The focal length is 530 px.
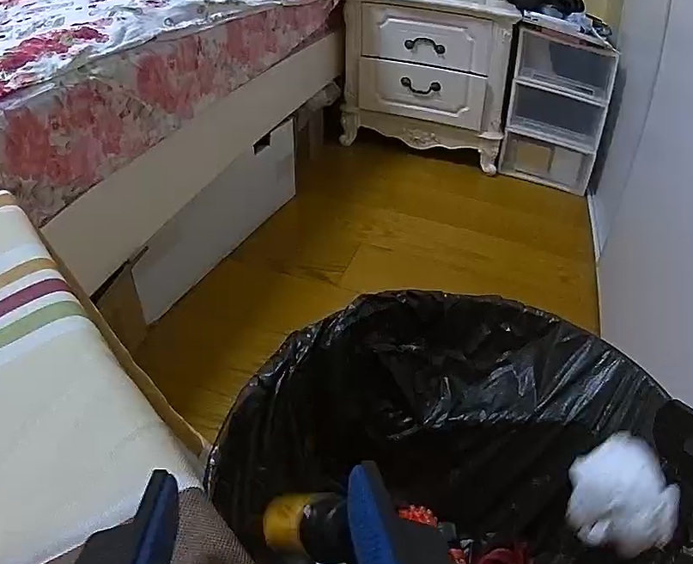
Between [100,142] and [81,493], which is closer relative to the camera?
[81,493]

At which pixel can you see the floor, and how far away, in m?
(428, 241), 1.377 m

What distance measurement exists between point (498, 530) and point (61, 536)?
26.0 cm

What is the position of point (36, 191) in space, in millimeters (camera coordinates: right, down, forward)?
(-408, -135, 614)

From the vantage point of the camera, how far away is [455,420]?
11.93 inches

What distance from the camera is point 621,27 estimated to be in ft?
4.784

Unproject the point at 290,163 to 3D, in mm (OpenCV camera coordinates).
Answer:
(-148, -331, 1444)

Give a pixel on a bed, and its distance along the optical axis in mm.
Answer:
(50,95), 596 mm

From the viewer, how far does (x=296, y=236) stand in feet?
4.466

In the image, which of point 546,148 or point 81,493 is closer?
point 81,493

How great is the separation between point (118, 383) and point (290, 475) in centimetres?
13.3

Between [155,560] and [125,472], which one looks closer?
[155,560]

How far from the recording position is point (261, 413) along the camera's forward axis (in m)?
0.252

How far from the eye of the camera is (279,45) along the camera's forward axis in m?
1.193

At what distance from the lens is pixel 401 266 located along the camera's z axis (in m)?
1.282

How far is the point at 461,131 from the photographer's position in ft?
5.384

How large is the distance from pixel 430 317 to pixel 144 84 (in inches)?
27.15

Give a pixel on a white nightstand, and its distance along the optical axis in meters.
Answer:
(428, 60), 1.530 meters

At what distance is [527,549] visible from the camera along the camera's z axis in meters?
0.281

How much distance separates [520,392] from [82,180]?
0.669 m
